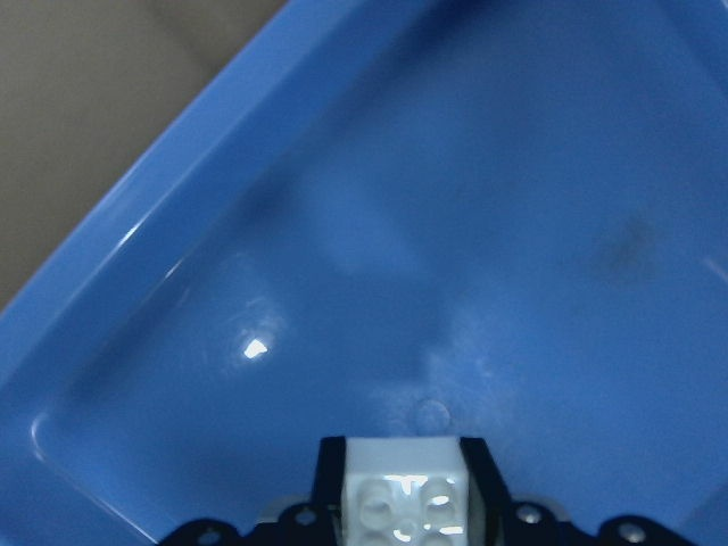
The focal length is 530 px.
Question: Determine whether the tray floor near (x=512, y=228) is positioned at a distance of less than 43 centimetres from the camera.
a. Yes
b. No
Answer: a.

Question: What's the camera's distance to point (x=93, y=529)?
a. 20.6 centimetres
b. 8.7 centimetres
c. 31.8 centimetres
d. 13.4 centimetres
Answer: a.

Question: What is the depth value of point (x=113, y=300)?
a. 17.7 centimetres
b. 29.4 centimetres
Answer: a.

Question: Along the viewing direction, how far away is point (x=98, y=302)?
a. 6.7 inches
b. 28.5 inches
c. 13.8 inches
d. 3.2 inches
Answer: a.

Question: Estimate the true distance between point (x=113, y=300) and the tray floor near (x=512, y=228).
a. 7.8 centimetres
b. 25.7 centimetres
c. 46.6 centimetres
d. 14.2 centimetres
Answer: d.

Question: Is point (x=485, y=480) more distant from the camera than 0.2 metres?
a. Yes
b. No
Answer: b.

